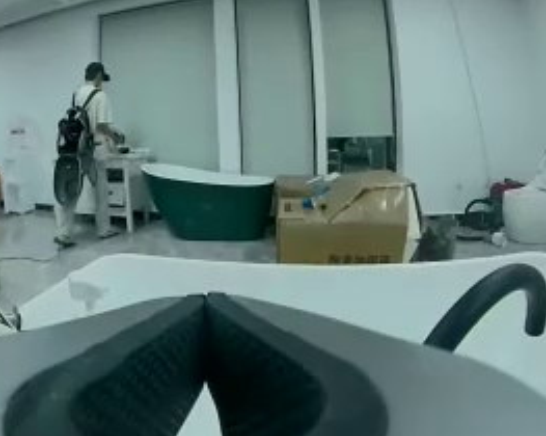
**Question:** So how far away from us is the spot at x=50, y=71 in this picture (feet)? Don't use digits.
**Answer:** ten feet

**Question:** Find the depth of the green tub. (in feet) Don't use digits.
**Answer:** nine feet

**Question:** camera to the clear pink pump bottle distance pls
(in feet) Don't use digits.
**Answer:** no clear pink pump bottle in view

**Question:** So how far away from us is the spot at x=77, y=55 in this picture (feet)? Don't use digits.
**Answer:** ten feet

